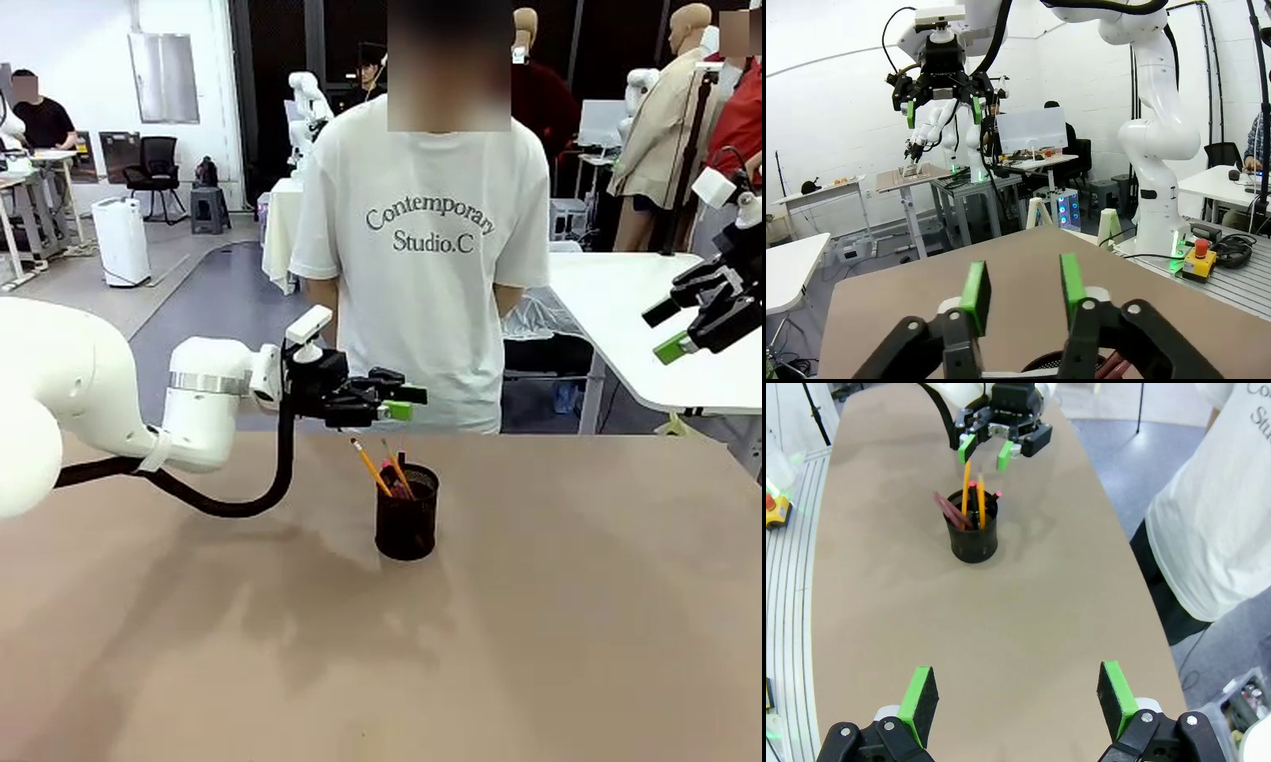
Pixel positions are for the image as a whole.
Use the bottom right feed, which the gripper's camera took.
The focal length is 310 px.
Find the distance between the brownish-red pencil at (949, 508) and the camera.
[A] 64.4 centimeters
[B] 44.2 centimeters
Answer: [B]
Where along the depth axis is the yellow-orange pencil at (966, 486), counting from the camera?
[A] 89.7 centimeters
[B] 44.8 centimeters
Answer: [B]
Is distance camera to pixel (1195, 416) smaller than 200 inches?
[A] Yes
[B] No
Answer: [A]
